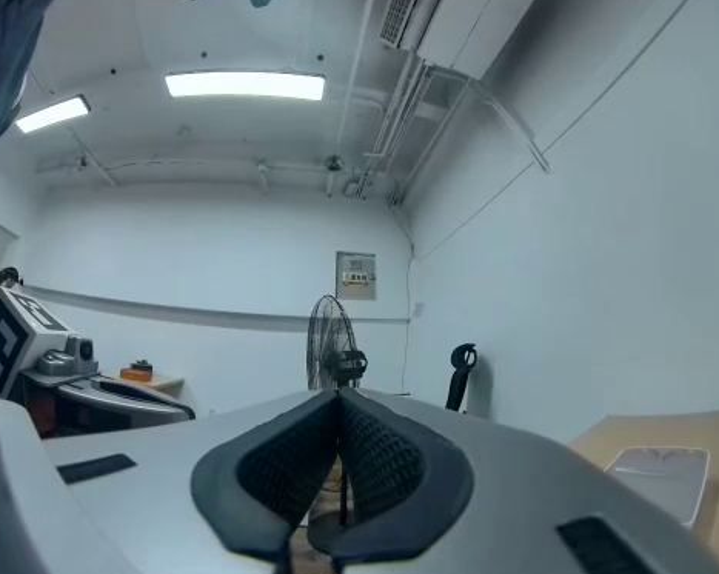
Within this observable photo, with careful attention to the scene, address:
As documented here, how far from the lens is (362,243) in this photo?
8.625ft

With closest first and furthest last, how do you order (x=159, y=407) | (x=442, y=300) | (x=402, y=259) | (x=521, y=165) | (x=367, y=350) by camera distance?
(x=159, y=407)
(x=521, y=165)
(x=442, y=300)
(x=367, y=350)
(x=402, y=259)

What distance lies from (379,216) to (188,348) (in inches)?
102.30

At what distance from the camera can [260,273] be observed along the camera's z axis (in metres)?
2.254

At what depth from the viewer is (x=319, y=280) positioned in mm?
2392

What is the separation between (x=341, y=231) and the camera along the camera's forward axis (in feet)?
8.541

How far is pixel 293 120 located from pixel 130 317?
2.711 meters

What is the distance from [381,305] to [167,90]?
10.147 feet

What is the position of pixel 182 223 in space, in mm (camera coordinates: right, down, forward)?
(-1992, -694, 2147)

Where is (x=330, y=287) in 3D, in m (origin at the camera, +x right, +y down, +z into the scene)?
(-0.305, 0.001, 2.406)

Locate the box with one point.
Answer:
[661, 476]

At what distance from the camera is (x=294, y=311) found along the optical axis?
2251 millimetres

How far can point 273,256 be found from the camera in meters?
2.331

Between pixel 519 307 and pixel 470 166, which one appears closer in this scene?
pixel 519 307

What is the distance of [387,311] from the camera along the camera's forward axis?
2.496 metres

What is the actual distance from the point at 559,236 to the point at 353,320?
188.3 centimetres

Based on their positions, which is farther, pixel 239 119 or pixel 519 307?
pixel 239 119

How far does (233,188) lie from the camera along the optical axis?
2.403 m
